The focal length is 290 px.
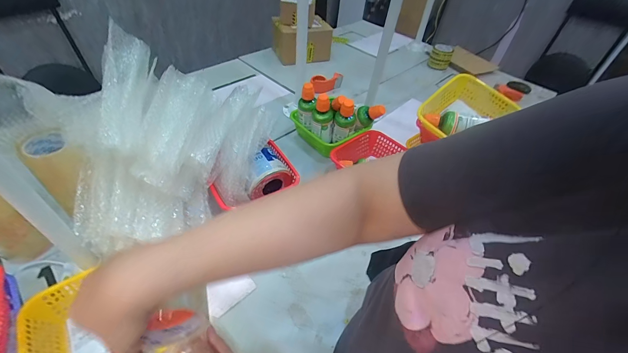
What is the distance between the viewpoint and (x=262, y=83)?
1279 millimetres

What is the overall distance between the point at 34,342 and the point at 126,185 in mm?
302

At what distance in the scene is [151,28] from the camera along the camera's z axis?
160.1 cm

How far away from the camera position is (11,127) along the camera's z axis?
1.798 ft

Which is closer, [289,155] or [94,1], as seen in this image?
[289,155]

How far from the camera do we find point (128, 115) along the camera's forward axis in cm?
58.2

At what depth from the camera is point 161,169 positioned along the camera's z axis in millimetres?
589

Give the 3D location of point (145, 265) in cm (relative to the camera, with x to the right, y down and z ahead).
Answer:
(-14.5, 7.7, 25.3)

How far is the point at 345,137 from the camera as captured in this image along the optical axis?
94.6 cm

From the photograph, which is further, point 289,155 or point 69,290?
point 289,155

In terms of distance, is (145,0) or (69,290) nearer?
(69,290)

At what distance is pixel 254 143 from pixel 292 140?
0.299 m

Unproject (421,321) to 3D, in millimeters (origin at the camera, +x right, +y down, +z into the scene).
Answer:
(89, 121, 244)

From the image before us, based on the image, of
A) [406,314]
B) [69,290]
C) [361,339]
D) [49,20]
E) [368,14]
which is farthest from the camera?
[368,14]

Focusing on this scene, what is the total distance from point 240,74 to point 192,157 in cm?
90.1

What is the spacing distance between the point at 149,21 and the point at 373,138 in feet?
4.628

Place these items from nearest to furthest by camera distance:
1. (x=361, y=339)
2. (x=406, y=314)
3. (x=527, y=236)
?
(x=527, y=236) → (x=406, y=314) → (x=361, y=339)

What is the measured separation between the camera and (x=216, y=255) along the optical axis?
10.50 inches

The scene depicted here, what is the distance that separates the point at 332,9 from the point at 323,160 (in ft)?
6.867

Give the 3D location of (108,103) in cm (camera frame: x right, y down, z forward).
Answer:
(-39.5, -14.1, 56.7)

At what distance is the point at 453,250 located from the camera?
23.7 centimetres

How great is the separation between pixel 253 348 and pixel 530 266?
538mm

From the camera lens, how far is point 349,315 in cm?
63.8
